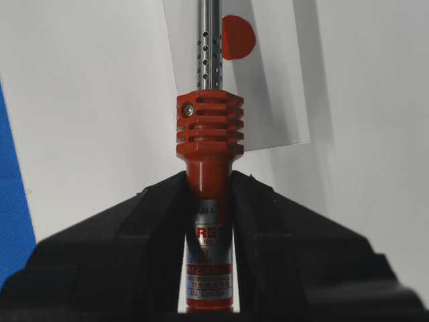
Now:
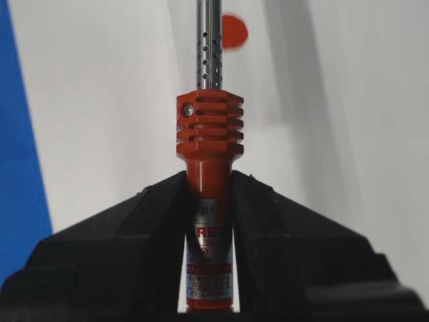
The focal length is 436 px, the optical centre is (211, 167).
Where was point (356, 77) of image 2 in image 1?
[378, 89]
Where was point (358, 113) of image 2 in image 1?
[380, 130]
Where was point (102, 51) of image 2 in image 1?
[90, 61]
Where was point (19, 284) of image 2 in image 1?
on the gripper
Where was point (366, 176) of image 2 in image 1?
[388, 199]
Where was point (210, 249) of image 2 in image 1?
moved
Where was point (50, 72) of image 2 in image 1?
[32, 85]
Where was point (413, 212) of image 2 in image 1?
out of view
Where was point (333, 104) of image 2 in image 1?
[352, 120]
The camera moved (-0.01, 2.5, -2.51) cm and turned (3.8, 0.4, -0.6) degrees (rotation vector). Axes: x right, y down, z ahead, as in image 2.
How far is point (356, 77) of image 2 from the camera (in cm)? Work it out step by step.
In image 1: (378, 89)
Lens distortion: small
Corrected for the turn = (378, 89) rotated by (-3.8, -0.4, 0.6) degrees = (374, 120)
Disparity in y = 120 - 77 = 43 px
Pixels from centre = 120 - 167 = -47 px
Depth = (focal length * move down - pixels from centre * move ahead) / disparity = (436 * 2.5 - (-47) * (-2.51)) / 43 = (1090 - 117.97) / 43 = 972.03 / 43 = 22.6 cm
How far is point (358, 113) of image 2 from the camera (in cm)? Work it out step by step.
In image 1: (380, 130)
Lens distortion: small
Corrected for the turn = (380, 130) rotated by (-3.8, -0.4, 0.6) degrees = (376, 161)
Disparity in y = 161 - 113 = 48 px
Pixels from centre = 161 - 167 = -6 px
Depth = (focal length * move down - pixels from centre * move ahead) / disparity = (436 * 2.5 - (-6) * (-2.51)) / 48 = (1090 - 15.06) / 48 = 1074.94 / 48 = 22.4 cm
